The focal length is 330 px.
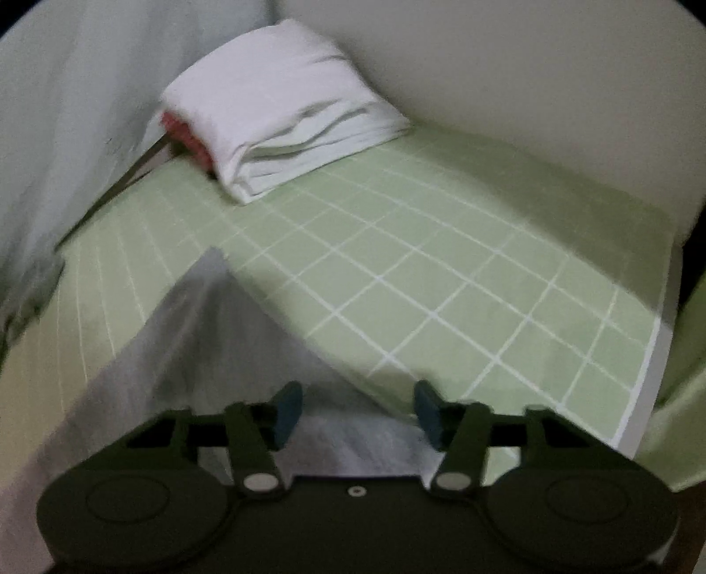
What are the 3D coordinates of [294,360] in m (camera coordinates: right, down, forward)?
(-0.038, 0.032, 0.186)

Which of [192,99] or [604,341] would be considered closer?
[604,341]

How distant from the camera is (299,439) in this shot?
0.482ft

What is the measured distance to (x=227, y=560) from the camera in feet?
0.114

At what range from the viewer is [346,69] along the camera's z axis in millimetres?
316

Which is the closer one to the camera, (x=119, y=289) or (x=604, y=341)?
(x=604, y=341)

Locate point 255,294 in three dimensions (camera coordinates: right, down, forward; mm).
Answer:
(-74, -7, 226)

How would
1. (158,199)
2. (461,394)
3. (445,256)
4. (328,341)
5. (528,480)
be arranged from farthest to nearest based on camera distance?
(158,199) → (445,256) → (328,341) → (461,394) → (528,480)

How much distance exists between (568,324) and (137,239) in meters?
0.418

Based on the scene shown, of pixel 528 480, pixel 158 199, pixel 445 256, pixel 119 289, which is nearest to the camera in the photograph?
pixel 528 480

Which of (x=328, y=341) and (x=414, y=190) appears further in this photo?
(x=414, y=190)

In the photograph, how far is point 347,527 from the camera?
0.044 meters

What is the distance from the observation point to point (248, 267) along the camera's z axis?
0.245 m

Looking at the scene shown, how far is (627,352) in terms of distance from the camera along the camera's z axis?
154 mm

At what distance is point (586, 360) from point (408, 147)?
0.290m

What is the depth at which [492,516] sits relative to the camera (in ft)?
0.143

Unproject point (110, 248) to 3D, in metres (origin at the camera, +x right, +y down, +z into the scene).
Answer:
(-0.306, -0.069, 0.315)

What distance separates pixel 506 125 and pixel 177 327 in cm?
38.6

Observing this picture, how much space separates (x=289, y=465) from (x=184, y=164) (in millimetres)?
482

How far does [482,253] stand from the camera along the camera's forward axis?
0.223 meters

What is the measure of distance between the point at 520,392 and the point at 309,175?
284 mm

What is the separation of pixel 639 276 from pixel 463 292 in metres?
0.154

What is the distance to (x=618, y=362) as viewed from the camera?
0.497 feet
